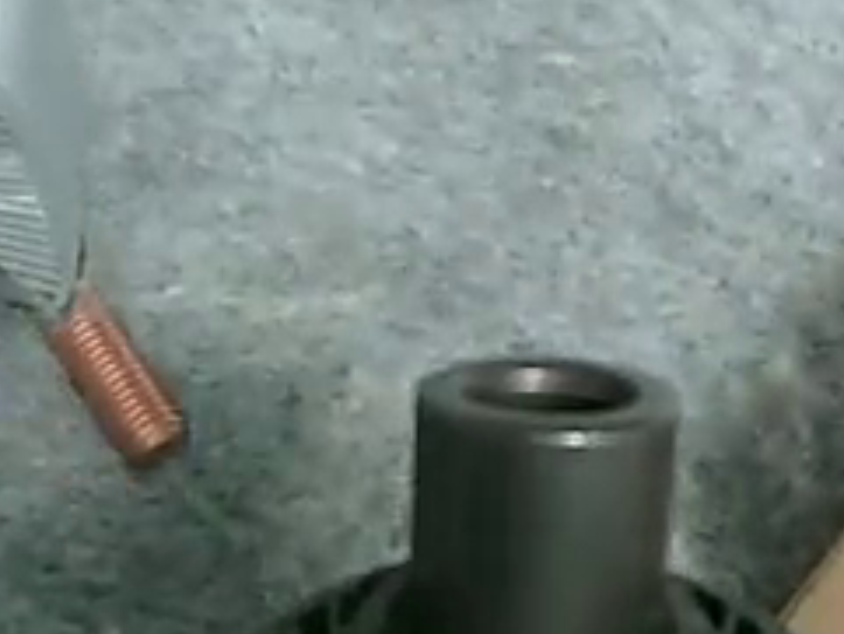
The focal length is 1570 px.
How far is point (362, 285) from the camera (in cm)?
23.5
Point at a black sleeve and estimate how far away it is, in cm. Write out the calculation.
Location: (541, 485)
Opposite edges: (414, 626), (677, 626)
Size in pixels = 677 − 414 = 263 px
Real size ≈ 2.0 cm
Depth = focal length × real size ÷ size in pixels = 1570 × 2.0 ÷ 263 = 11.9 cm
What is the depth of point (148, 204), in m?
0.23
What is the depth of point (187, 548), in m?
0.20
